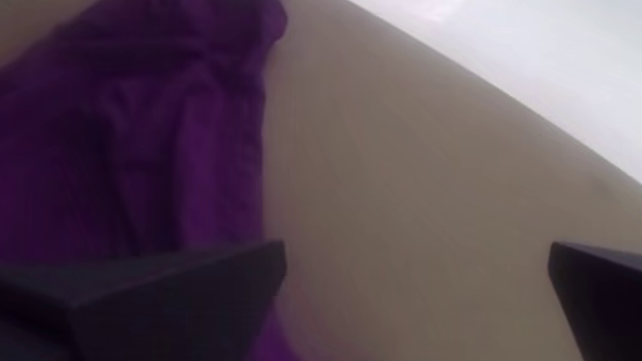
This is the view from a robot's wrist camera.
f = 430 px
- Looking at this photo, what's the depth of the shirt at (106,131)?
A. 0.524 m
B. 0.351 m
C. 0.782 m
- B. 0.351 m
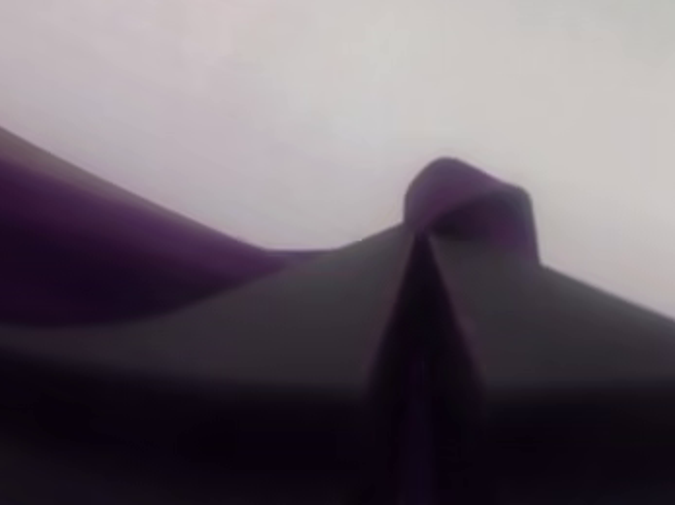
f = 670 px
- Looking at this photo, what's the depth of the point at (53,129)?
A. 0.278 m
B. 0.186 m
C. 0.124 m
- A. 0.278 m
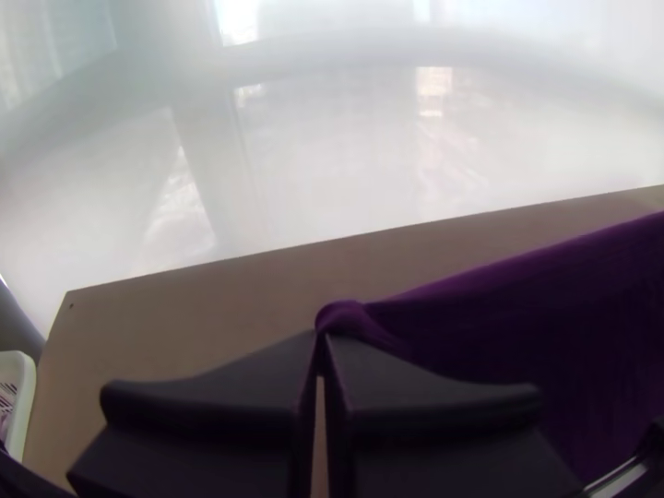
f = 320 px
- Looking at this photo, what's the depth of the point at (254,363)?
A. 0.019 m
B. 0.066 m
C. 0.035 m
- B. 0.066 m
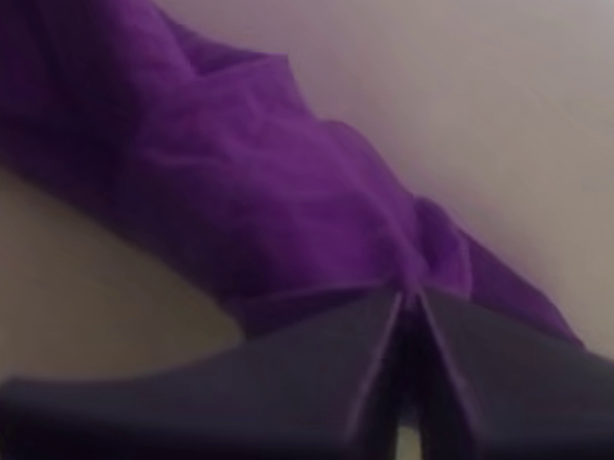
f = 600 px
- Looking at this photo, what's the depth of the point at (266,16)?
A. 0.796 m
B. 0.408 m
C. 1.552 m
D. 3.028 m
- B. 0.408 m
